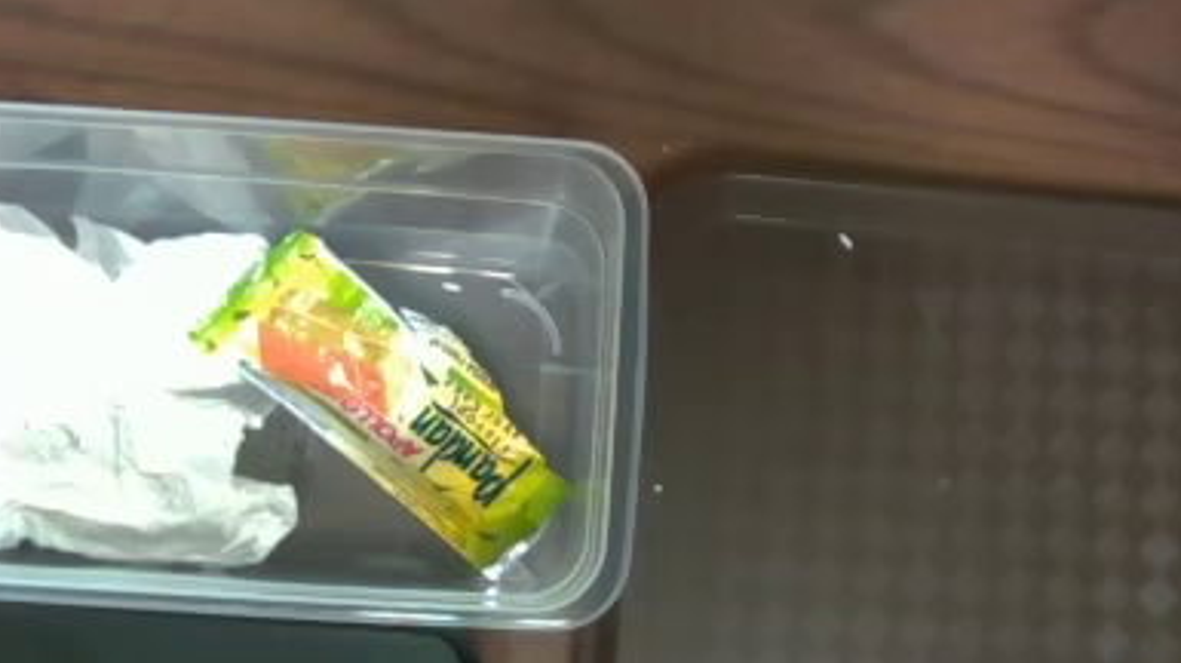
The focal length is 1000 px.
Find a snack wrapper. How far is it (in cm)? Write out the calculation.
Pixel: (369, 369)
Edge pixels: (249, 278), (547, 515)
Apparent size = √((547 − 249)² + (515 − 278)²) = 381 px
True size ≈ 13.0 cm
Distance = focal length × true size / apparent size = 1000 × 13.0 / 381 = 34.1 cm
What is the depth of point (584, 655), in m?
0.358
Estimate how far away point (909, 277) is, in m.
0.376
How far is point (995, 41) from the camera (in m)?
0.388
